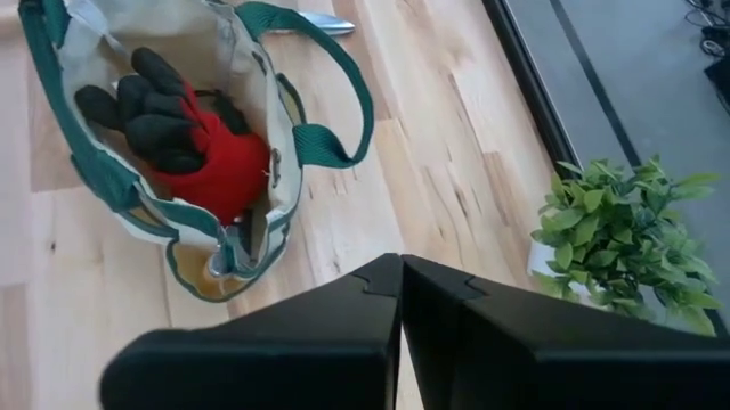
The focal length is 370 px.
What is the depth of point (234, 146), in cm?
27.8
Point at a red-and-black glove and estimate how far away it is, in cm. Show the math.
Position in the image: (209, 163)
Edges: (117, 85), (256, 198)
Apparent size = √((256 - 117)² + (198 - 85)²) = 179 px
Actual size ≈ 12.4 cm
Distance = focal length · actual size / apparent size = 370 · 12.4 / 179 = 25.6 cm
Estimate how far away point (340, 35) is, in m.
0.445
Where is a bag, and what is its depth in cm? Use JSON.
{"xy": [203, 33], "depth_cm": 27.8}
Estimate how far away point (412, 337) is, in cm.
8.9
